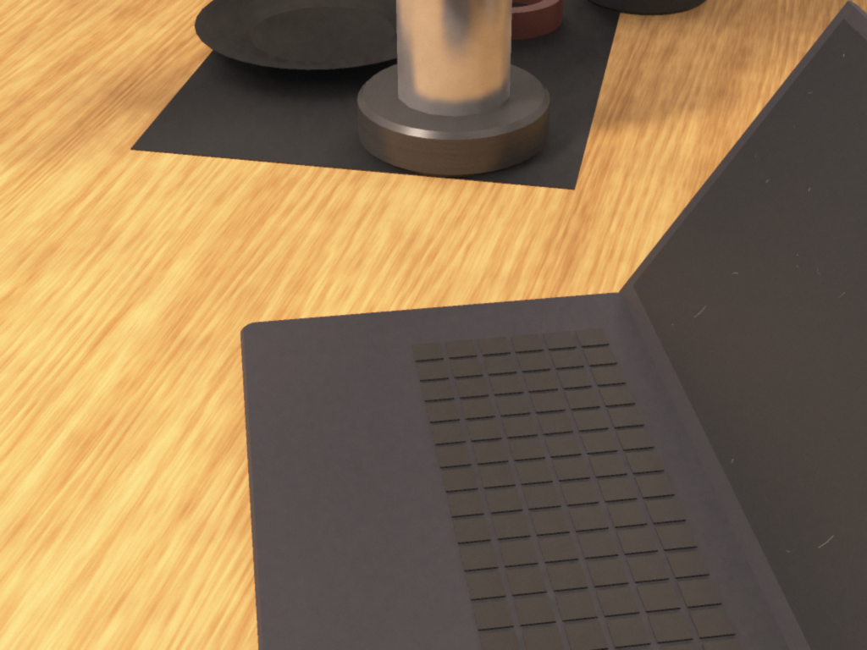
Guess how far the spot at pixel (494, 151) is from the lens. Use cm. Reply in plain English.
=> The spot at pixel (494, 151) sits 100.8cm from the camera.
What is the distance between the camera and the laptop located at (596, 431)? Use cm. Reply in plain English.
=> In camera coordinates, the laptop located at (596, 431) has a depth of 75.6cm.
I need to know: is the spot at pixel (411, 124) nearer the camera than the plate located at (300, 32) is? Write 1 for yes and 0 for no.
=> 1
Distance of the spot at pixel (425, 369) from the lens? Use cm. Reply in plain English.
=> The photo places the spot at pixel (425, 369) at a depth of 80.2cm.
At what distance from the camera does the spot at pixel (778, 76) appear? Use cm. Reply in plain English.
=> Looking through the camera, the spot at pixel (778, 76) is about 116.0cm away.
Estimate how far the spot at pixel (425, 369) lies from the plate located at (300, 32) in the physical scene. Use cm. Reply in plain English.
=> The straight-line distance between the plate located at (300, 32) and the spot at pixel (425, 369) is 51.9cm.
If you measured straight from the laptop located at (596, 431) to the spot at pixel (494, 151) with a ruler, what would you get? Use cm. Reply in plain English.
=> The segment joining the laptop located at (596, 431) and the spot at pixel (494, 151) has a length of 31.0cm.
